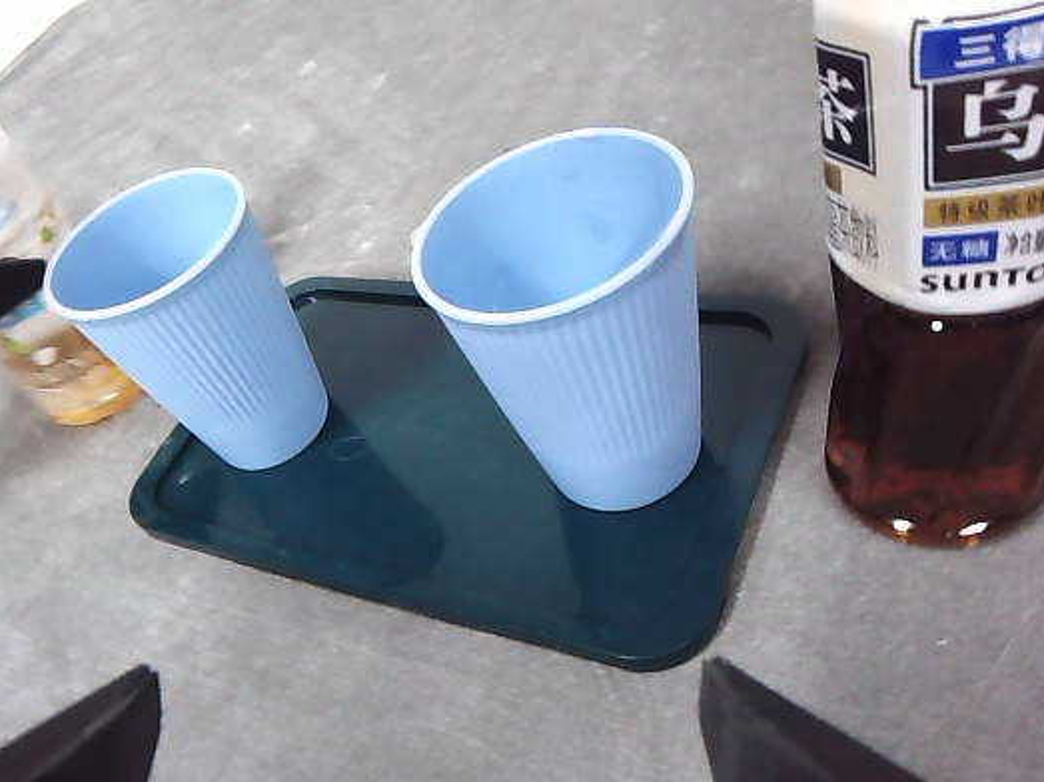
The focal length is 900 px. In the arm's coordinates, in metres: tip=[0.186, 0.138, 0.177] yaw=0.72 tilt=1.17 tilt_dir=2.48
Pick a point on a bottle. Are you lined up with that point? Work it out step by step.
Bottle: pixel (935, 88)
Spot straight below the gripper: below the picture
Gap right in the picture ≈ 0.101 m
Gap up in the picture ≈ 0.106 m
Picture right, in the arm's axes = (cos(yaw), sin(yaw)) = (cos(0.72), sin(0.72)) = (0.752, 0.659)
Picture up, in the arm's axes = (-sin(yaw), cos(yaw)) = (-0.659, 0.752)
Move = gap right × picture right + gap up × picture up = 0.101 × (0.752, 0.659) + 0.106 × (-0.659, 0.752) = (0.006, 0.146) m
New position = tip + move = (0.186, 0.138) + (0.006, 0.146) = (0.192, 0.284) m
Length of the move = √(0.006² + 0.146²) = 0.146 m
Lined up (within 0.02 m)? 0.146 ≥ 0.02, so no
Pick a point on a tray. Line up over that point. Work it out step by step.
Tray: pixel (420, 507)
Spot straight below the gripper: below the picture
Gap right in the picture ≈ -0.067 m
Gap up in the picture ≈ 0.174 m
Picture right, in the arm's axes = (cos(yaw), sin(yaw)) = (cos(0.72), sin(0.72)) = (0.752, 0.659)
Picture up, in the arm's axes = (-sin(yaw), cos(yaw)) = (-0.659, 0.752)
Move = gap right × picture right + gap up × picture up = -0.067 × (0.752, 0.659) + 0.174 × (-0.659, 0.752) = (-0.165, 0.087) m
New position = tip + move = (0.186, 0.138) + (-0.165, 0.087) = (0.021, 0.225) m
Length of the move = √((-0.165)² + 0.087²) = 0.187 m
Already lined up (within 0.02 m)? 0.187 ≥ 0.02, so no
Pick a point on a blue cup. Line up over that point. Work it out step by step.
Blue cup: pixel (557, 258)
Spot straight below the gripper: below the picture
Gap right in the picture ≈ 0.015 m
Gap up in the picture ≈ 0.208 m
Picture right, in the arm's axes = (cos(yaw), sin(yaw)) = (cos(0.72), sin(0.72)) = (0.752, 0.659)
Picture up, in the arm's axes = (-sin(yaw), cos(yaw)) = (-0.659, 0.752)
Move = gap right × picture right + gap up × picture up = 0.015 × (0.752, 0.659) + 0.208 × (-0.659, 0.752) = (-0.126, 0.166) m
New position = tip + move = (0.186, 0.138) + (-0.126, 0.166) = (0.060, 0.304) m
Length of the move = √((-0.126)² + 0.166²) = 0.208 m
Already lined up (within 0.02 m)? 0.208 ≥ 0.02, so no
